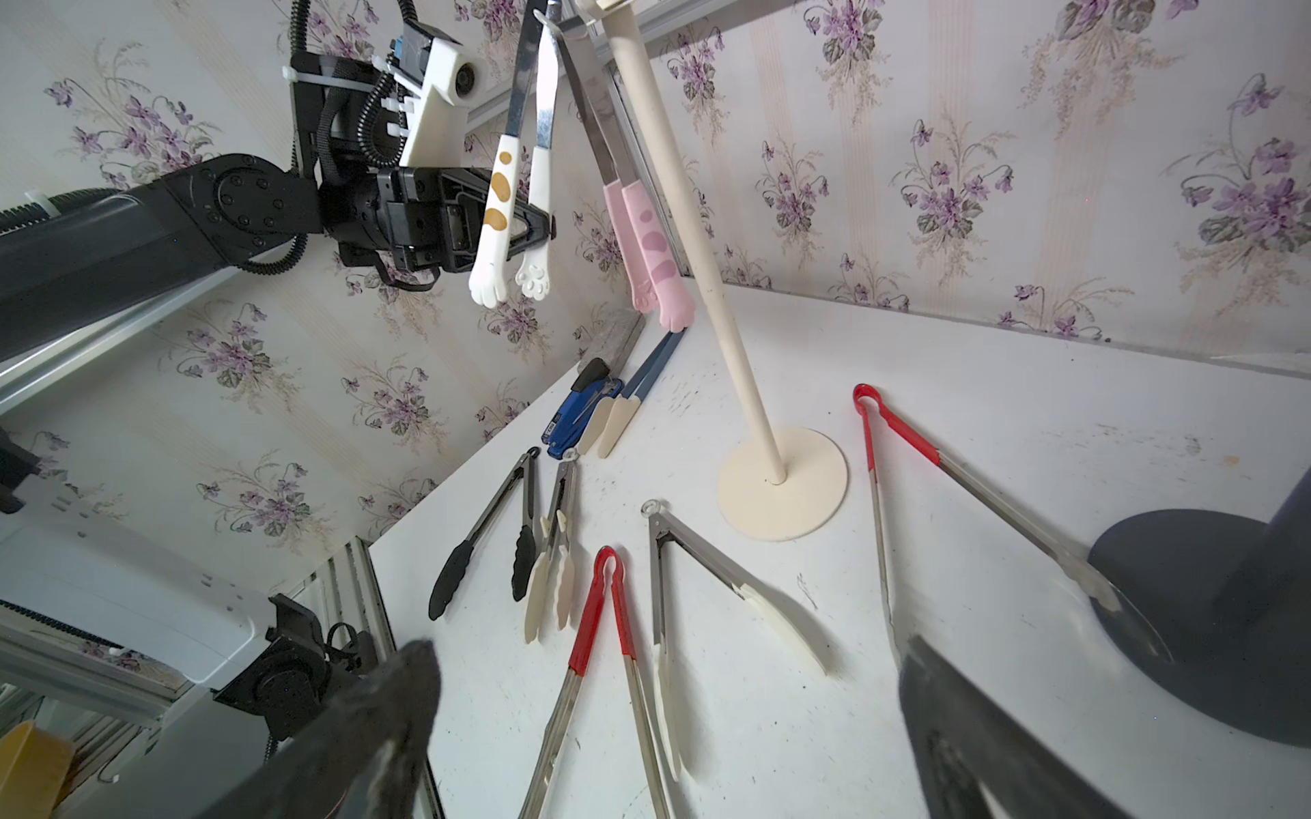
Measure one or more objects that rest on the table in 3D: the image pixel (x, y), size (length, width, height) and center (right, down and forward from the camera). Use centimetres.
metal tongs beige tips: [556, 526]; [24.7, 5.0, 3.1]; [-11.1, 13.0, 55.8] cm

